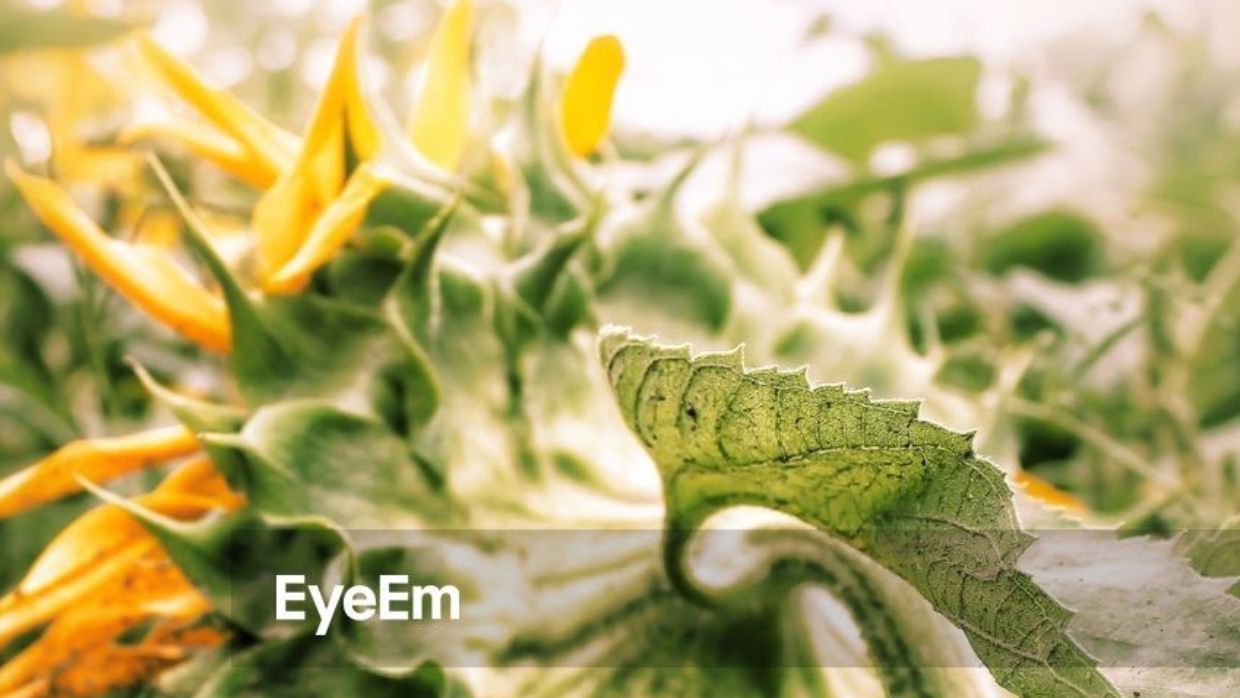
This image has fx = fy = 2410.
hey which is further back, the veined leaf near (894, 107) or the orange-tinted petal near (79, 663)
The veined leaf, by depth.
